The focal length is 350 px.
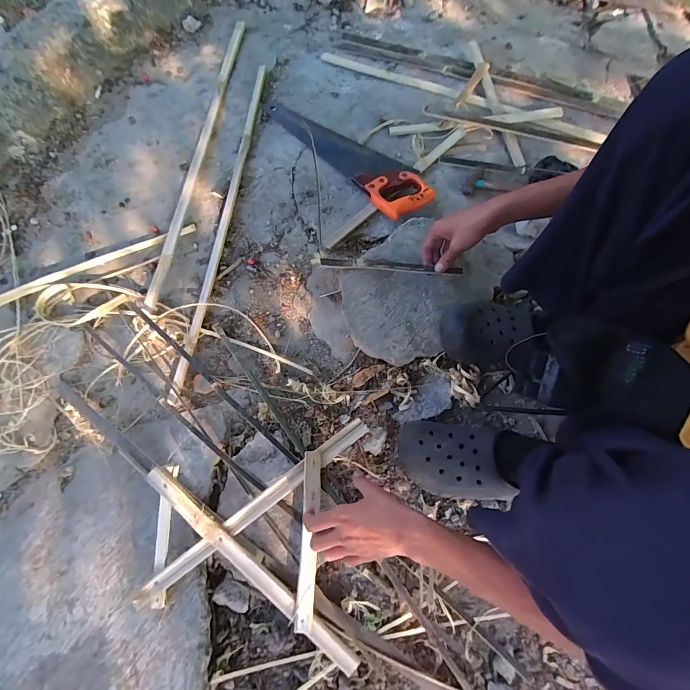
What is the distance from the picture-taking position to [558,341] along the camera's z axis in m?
0.362

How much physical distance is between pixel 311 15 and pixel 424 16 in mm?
332

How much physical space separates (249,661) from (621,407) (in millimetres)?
581

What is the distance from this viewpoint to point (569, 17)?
1.031m

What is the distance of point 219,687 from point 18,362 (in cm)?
66.8

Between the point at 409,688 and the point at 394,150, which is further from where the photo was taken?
the point at 394,150

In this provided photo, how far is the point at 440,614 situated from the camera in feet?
1.769

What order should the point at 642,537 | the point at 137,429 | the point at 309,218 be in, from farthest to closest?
the point at 309,218 → the point at 137,429 → the point at 642,537

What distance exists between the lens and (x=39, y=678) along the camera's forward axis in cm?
48.4

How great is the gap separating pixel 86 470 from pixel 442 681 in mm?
676

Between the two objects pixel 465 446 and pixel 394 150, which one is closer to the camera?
pixel 465 446

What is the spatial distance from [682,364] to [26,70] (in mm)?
1374

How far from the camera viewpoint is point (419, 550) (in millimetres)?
414

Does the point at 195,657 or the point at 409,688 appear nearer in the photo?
the point at 195,657

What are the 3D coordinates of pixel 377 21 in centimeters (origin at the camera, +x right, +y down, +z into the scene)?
(9.7, -95.9, 103.4)

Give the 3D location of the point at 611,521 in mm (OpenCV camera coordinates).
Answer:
(141, 93, 184)

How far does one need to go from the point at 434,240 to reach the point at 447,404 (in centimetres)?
29.5

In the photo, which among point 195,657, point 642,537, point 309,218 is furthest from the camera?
point 309,218

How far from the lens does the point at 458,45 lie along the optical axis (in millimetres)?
990

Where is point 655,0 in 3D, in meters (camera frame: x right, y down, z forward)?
(0.896, -0.992, 1.006)

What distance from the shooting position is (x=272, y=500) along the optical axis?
1.786 ft

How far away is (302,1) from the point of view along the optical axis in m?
1.047

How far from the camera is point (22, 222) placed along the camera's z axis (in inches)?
31.55
